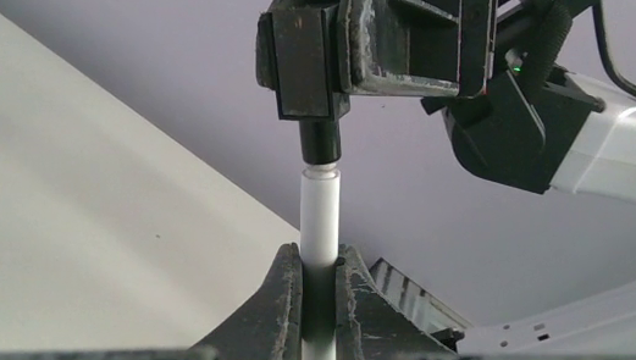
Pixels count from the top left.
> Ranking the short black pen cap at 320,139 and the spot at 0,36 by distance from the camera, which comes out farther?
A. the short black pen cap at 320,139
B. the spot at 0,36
B
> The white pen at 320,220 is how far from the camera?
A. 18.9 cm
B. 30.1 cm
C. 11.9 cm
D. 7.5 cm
C
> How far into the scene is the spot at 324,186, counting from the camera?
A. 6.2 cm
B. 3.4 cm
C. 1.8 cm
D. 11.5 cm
D
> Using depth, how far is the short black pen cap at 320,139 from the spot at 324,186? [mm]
10 mm
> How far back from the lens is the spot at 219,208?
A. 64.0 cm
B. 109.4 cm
A
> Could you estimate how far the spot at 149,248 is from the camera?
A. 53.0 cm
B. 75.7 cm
A
